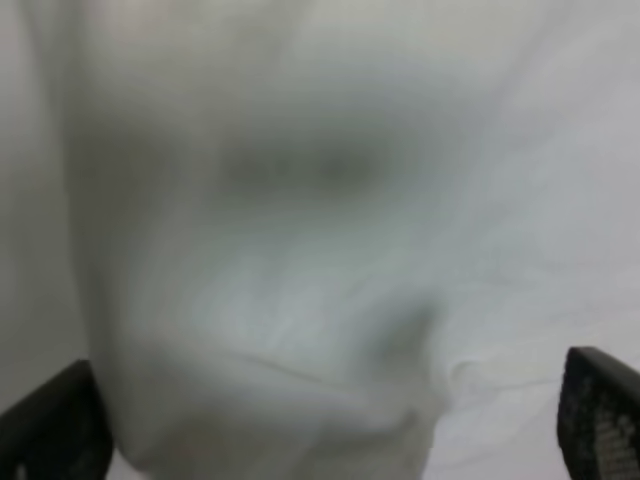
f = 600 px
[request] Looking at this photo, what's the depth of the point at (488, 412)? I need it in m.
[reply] 0.168
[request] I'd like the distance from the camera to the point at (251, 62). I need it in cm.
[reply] 9.9
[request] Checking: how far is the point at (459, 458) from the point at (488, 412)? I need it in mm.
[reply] 21
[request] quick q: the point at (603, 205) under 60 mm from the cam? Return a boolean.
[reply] false
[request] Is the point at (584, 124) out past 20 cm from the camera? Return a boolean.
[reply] false
